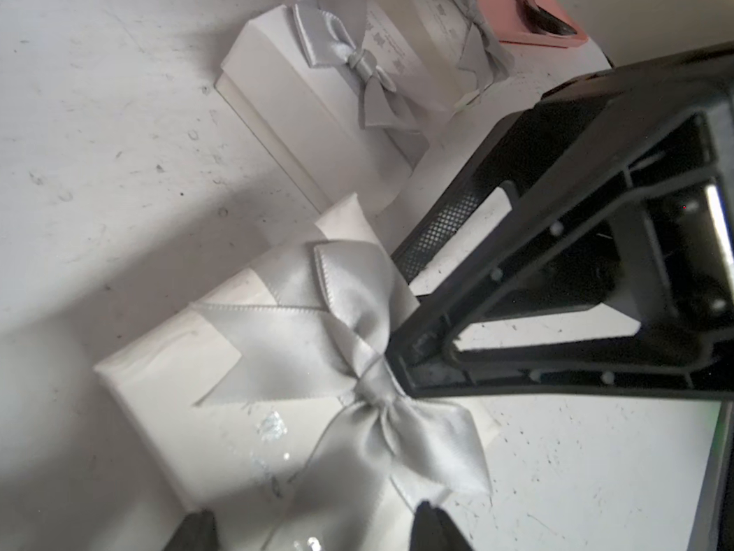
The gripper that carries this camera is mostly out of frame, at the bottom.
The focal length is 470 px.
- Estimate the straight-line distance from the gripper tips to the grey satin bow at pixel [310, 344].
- 3.6 centimeters
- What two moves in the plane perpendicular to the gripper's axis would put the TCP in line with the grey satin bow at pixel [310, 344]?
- 0.1 centimeters left / 2.3 centimeters up
